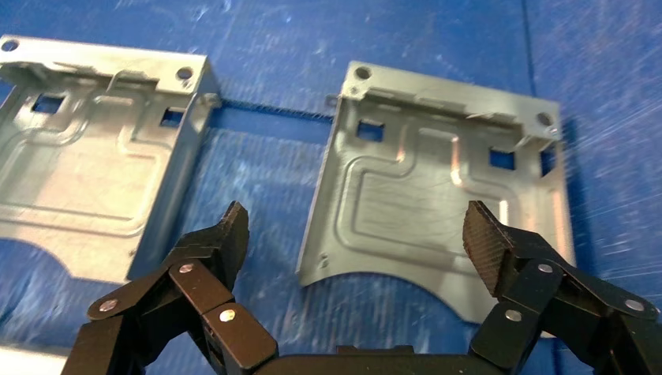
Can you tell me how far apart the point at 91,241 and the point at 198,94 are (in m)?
0.073

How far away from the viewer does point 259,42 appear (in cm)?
18.2

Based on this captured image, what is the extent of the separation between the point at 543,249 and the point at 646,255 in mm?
37

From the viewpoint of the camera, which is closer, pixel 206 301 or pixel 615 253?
pixel 206 301

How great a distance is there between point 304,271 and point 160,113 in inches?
3.89

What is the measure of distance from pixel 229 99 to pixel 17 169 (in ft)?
0.306

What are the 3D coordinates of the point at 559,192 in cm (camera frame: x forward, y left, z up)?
(14.8, -9.9, -0.2)

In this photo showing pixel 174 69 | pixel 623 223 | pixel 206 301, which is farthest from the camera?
pixel 174 69

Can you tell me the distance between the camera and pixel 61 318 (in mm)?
125

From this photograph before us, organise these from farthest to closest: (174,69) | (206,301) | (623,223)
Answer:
(174,69), (623,223), (206,301)

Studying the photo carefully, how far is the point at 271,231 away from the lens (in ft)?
0.471

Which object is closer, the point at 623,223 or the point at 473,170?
the point at 623,223

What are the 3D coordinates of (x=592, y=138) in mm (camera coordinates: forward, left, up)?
(142, -109, 20)

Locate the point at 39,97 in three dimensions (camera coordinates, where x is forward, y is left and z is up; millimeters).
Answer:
(160, 136, 42)

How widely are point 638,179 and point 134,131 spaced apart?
0.202 metres

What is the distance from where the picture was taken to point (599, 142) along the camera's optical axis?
0.138 m

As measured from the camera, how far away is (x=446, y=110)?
15.1cm

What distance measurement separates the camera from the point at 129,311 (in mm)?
85

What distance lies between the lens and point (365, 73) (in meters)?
0.153

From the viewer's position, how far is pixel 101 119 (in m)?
0.157

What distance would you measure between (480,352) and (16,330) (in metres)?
0.154

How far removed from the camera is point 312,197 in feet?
0.487

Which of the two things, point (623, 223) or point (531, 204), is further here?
point (531, 204)
